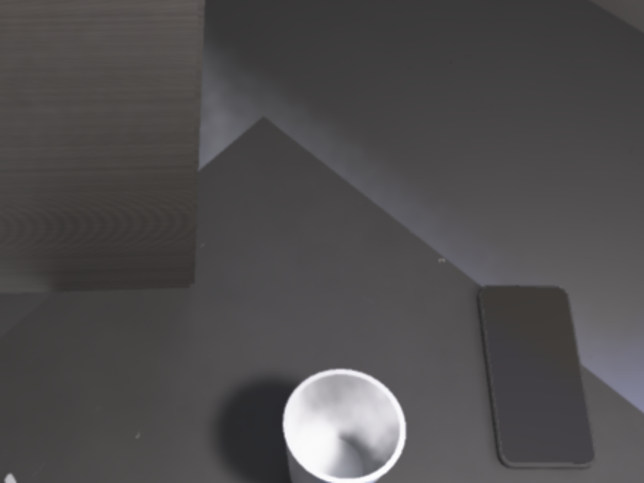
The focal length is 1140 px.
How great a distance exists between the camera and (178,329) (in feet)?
2.80

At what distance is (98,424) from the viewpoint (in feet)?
2.65

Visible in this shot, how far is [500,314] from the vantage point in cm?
88.4

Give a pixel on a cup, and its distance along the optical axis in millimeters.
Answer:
[340,435], 818 millimeters

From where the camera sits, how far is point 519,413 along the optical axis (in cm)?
84.3

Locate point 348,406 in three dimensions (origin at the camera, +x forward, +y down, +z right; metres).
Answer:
(0.787, 0.113, 0.018)

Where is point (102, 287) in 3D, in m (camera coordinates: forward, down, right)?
(0.860, 0.035, -0.167)

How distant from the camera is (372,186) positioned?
37.07 inches

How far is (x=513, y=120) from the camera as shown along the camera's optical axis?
0.99 m

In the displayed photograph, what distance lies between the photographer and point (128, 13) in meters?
0.60

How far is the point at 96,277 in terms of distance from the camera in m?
0.85

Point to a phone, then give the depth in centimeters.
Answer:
(535, 378), 85.9 centimeters
